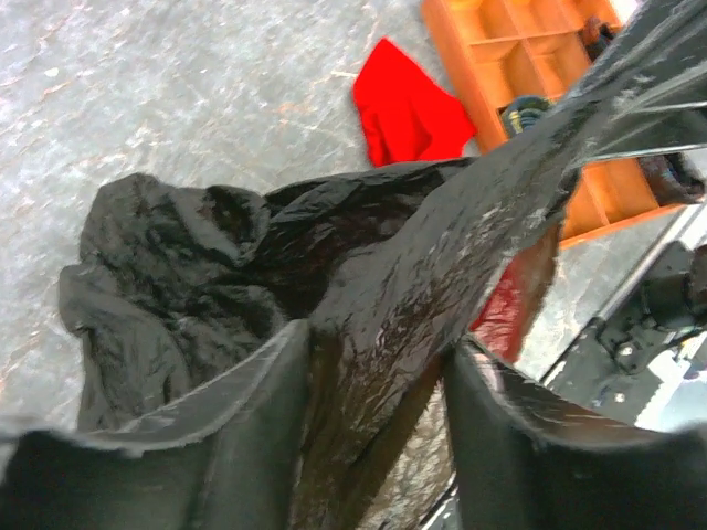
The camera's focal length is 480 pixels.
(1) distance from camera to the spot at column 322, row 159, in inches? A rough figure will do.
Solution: About 20 in from the camera.
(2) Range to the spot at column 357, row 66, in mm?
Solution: 550 mm or so.
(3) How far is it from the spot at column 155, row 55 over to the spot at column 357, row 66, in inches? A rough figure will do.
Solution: ~8 in
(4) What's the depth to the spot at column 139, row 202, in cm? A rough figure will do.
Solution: Approximately 35 cm.
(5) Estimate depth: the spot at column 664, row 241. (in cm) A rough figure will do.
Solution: Somewhere near 60 cm.
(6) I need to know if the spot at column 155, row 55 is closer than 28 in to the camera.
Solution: Yes.
